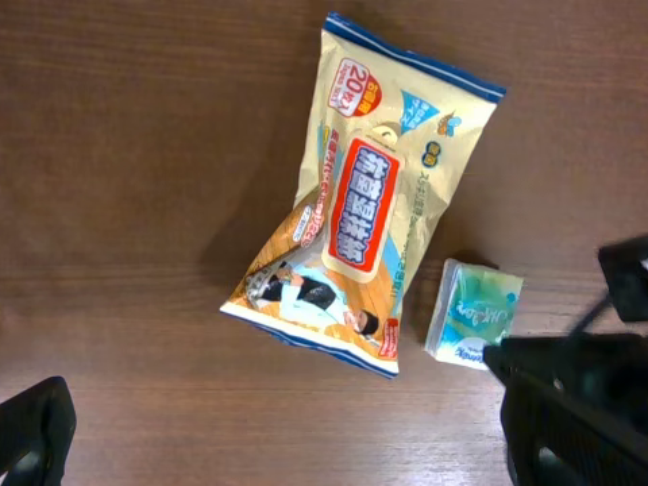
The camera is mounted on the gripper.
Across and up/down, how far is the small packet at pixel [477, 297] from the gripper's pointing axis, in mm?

135 millimeters to the right; 103 millimeters down

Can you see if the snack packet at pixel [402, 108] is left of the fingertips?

Nope

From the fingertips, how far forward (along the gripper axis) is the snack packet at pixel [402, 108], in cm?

24.3 centimeters

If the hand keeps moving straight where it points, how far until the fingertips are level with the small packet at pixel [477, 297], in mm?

199 millimeters

